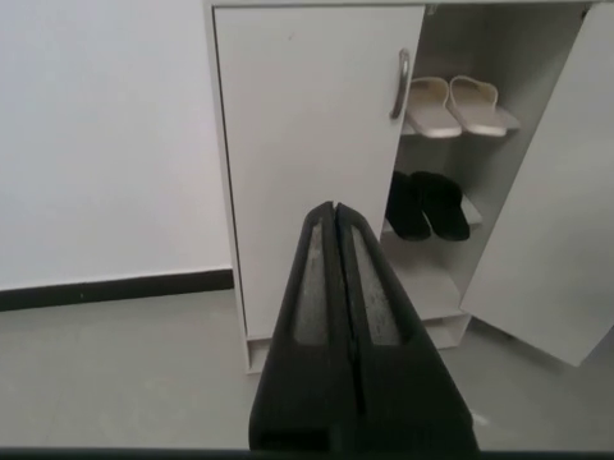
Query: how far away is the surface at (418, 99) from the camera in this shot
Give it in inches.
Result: About 31.9 inches
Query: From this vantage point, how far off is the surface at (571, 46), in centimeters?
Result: About 65.8 centimeters
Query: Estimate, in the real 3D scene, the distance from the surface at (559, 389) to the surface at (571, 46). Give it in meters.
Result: About 0.888 meters
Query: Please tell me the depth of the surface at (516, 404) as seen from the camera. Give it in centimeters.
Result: About 108.0 centimeters
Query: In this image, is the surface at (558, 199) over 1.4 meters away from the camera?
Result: Nope
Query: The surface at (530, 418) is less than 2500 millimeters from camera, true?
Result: Yep
